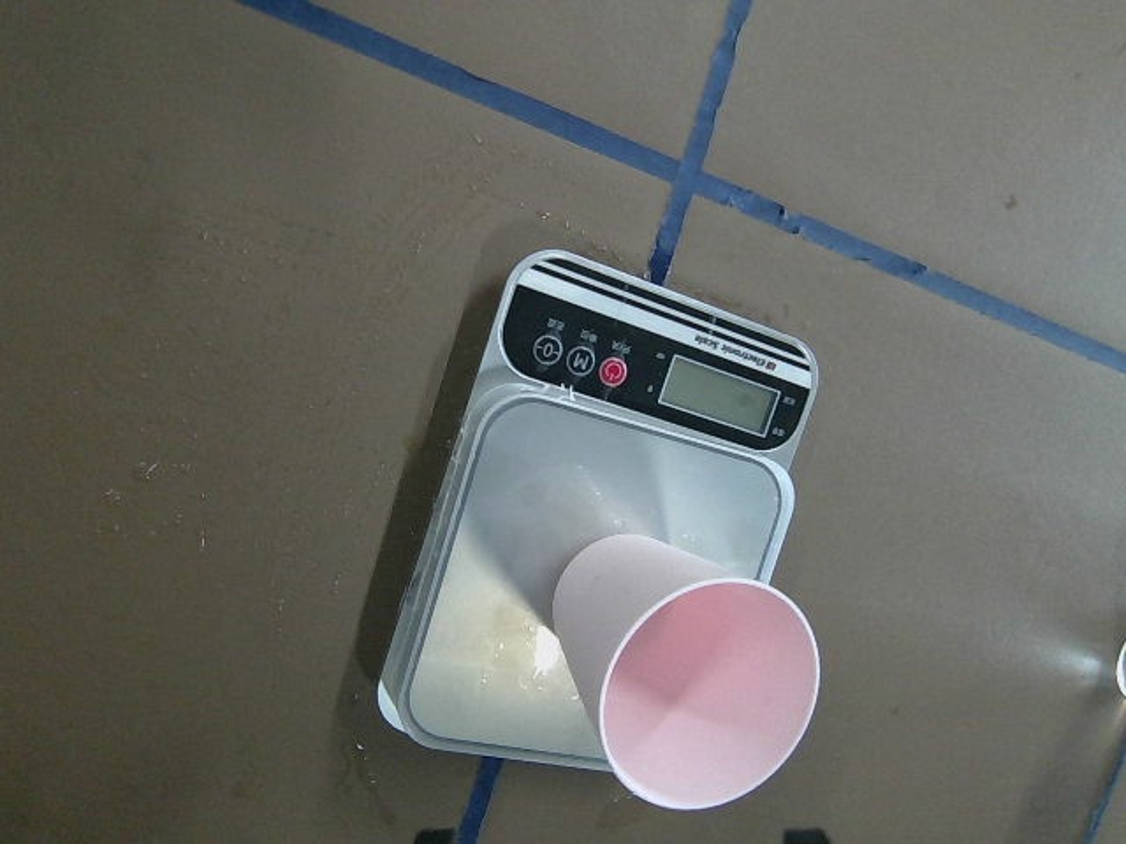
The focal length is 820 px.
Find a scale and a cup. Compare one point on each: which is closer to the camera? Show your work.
Scale: at (636, 408), depth ≈ 34.3 cm
Cup: at (694, 667), depth ≈ 31.1 cm
Comparison: 31.1 < 34.3
Answer: cup
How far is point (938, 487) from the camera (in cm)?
42.0
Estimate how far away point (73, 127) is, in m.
0.285
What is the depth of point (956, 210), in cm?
39.3
